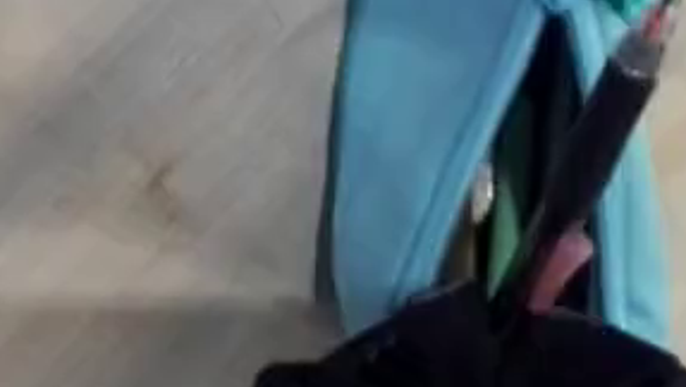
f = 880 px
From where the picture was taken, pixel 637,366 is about 15.7cm away.
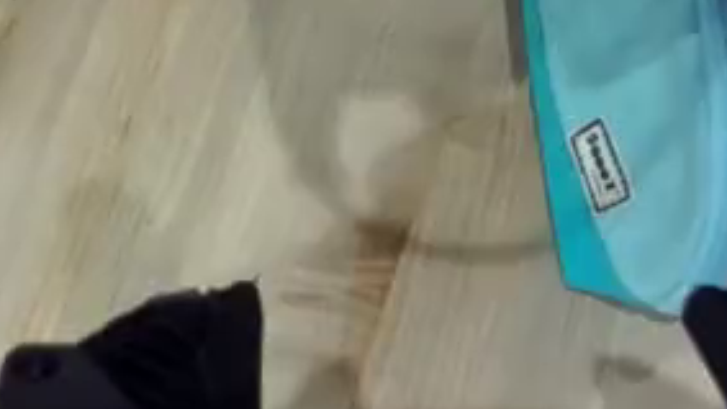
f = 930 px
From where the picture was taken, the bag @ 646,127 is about 34.2cm away.
